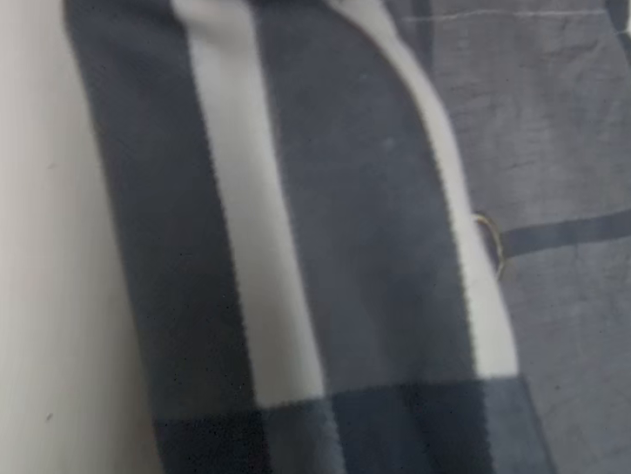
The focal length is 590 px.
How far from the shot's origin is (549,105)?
0.20 m

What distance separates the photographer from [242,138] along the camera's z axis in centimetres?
11.3

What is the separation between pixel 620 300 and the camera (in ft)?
0.73

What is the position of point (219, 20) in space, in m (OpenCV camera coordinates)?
(-0.019, -0.040, 0.113)

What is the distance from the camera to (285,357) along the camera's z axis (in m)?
0.11

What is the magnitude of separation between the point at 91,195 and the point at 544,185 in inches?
5.69

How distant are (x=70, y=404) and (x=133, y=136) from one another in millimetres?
48

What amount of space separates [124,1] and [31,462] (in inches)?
3.17

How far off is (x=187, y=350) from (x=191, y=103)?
44 mm

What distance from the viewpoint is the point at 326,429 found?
0.11 m

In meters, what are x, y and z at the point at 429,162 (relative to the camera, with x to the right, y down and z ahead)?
(0.020, -0.013, 0.119)

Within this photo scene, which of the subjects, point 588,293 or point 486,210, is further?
point 588,293

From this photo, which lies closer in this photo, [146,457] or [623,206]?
[146,457]

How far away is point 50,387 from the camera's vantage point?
9.8 cm

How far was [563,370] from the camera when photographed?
0.20 meters

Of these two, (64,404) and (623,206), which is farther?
(623,206)

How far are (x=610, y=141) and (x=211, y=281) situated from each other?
17.3 cm

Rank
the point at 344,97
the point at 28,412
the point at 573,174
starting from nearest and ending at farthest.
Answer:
the point at 28,412
the point at 344,97
the point at 573,174

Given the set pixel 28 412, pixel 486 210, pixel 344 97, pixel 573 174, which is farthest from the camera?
pixel 573 174

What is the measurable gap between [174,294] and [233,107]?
0.04 m

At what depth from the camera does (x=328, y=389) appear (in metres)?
0.11

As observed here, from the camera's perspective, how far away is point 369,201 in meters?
0.12

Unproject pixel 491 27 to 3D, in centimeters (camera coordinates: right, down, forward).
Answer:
(4.9, -5.7, 18.7)
